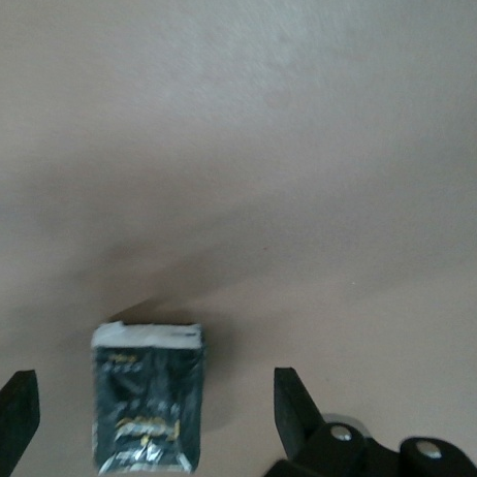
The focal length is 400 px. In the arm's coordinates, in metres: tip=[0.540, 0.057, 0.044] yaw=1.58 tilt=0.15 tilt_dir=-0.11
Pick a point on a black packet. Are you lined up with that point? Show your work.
Black packet: at (147, 366)
Spot straight below the gripper: (161, 339)
Offset right in the picture ~ -0.006 m
Offset up in the picture ~ -0.012 m
Picture right, in the arm's axes = (cos(yaw), sin(yaw)) = (cos(1.58), sin(1.58)) = (-0.009, 1.000)
Picture up, in the arm's axes = (-sin(yaw), cos(yaw)) = (-1.000, -0.009)
Move = offset right * picture right + offset up * picture up = -0.006 * (-0.009, 1.000) + (-0.012) * (-1.000, -0.009) = (0.012, -0.006) m
Goal = tip + move = (0.540, 0.057) + (0.012, -0.006) = (0.552, 0.051) m
Distance to move = sqrt(0.012**2 + (-0.006)**2) = 0.013 m
Lined up (within 0.02 m)? 0.013 < 0.02, so yes
